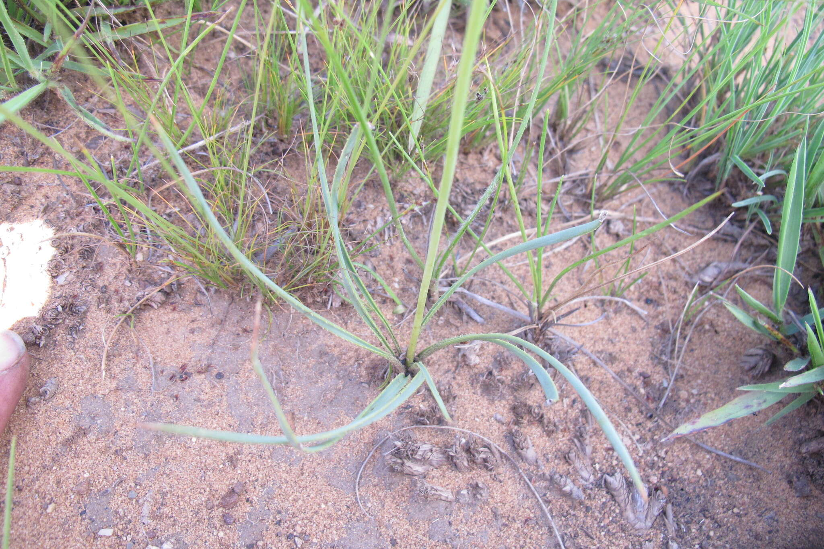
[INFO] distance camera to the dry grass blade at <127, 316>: 9.7 inches
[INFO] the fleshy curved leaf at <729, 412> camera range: 9.9 inches
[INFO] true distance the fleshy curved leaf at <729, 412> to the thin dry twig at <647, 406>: 1.3 inches
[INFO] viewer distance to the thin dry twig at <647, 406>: 10.7 inches
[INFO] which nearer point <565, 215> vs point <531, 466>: Point <531, 466>
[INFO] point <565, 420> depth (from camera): 10.3 inches
